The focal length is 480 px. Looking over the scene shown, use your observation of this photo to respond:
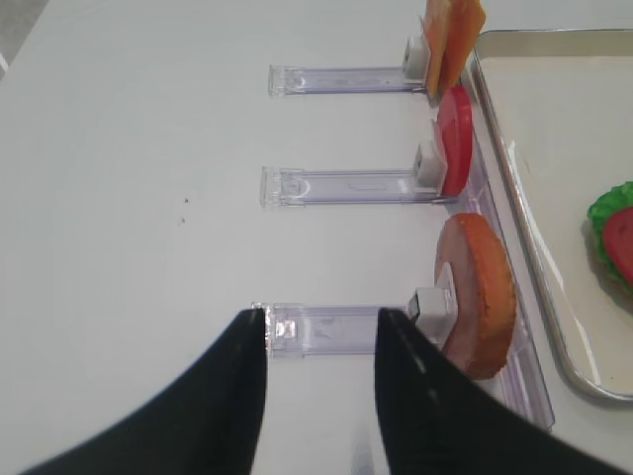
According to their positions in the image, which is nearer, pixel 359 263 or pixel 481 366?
pixel 481 366

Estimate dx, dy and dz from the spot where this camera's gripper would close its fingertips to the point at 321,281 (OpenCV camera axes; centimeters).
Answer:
(0.2, 2.0, 23.2)

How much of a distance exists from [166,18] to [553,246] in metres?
0.471

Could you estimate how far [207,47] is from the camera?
1.721ft

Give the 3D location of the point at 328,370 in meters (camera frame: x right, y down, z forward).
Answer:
(0.007, 0.100, 0.315)

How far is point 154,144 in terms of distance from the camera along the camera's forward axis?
1.434 feet

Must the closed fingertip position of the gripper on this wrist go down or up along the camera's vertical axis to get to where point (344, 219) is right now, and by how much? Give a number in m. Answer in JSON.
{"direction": "up", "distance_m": 0.026}

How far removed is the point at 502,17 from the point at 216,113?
331 millimetres

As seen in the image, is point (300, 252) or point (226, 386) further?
point (300, 252)

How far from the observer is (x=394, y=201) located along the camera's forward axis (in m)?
0.396

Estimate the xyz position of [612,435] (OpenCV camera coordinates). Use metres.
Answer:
(0.176, 0.131, 0.290)

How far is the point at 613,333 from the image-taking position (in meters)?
0.328

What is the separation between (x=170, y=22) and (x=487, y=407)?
1.878ft

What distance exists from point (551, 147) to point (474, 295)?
9.23 inches

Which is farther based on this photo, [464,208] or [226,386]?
[464,208]

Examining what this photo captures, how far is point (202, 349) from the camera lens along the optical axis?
323 mm

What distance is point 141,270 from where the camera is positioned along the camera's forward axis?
0.360m

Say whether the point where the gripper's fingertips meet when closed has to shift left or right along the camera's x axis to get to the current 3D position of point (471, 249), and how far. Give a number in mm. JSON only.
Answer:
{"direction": "right", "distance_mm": 80}

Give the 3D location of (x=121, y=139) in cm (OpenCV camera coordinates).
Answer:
(-17.8, -7.0, 44.2)

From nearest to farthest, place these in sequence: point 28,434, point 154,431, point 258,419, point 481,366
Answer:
point 154,431, point 258,419, point 481,366, point 28,434

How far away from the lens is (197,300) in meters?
0.345

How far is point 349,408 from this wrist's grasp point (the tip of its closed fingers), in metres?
0.203

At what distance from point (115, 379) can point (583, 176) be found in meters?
0.387

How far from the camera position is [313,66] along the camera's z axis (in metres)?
0.499

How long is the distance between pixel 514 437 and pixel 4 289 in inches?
15.04

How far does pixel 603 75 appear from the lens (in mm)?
474

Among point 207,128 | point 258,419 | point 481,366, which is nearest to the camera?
point 258,419
